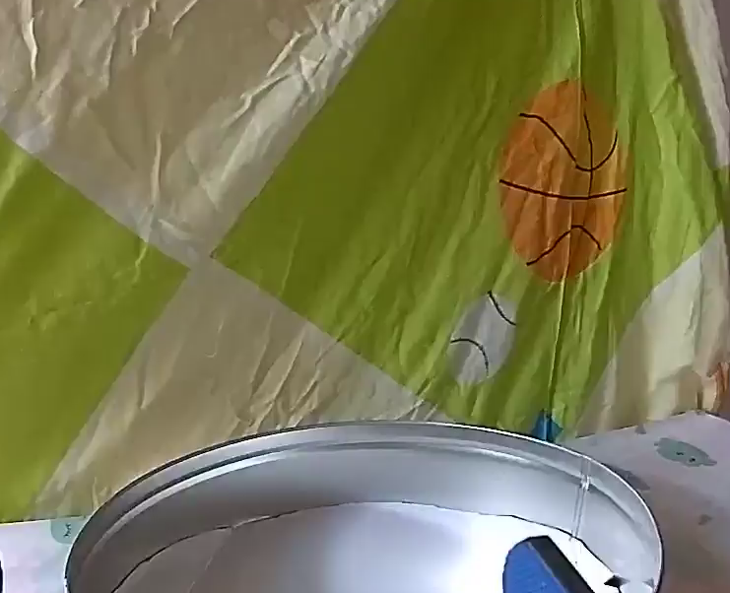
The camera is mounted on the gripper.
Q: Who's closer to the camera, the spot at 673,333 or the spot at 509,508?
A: spot at 509,508
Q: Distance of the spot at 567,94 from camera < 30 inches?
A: Yes.
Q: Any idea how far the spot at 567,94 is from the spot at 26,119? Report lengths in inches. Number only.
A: 15.9
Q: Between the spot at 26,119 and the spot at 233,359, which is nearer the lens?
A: spot at 26,119
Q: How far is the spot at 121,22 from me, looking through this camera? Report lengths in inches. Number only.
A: 12.7
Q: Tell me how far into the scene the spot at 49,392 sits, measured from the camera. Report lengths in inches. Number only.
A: 13.7
